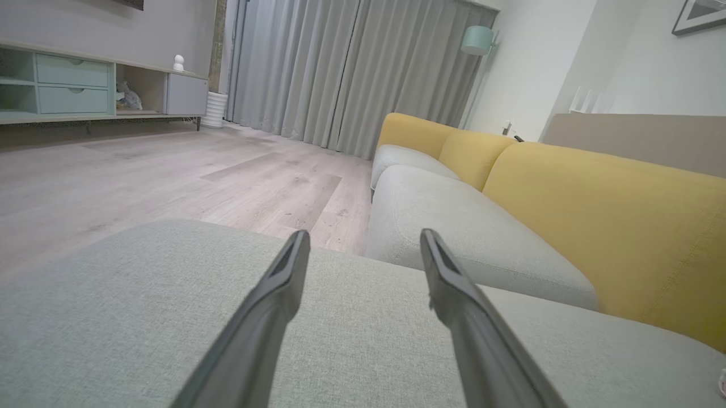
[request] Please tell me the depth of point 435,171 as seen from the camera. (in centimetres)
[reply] It's 176.5 cm away.
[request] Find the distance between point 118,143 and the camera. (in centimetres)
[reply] I'd say 172.0 cm.
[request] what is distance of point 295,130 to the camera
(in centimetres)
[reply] 362.5 cm from the camera.
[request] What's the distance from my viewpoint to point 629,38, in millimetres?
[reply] Estimated at 1517 mm.
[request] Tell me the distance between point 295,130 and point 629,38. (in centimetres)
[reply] About 322.1 cm, straight-line.
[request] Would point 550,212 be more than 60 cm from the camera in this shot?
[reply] yes
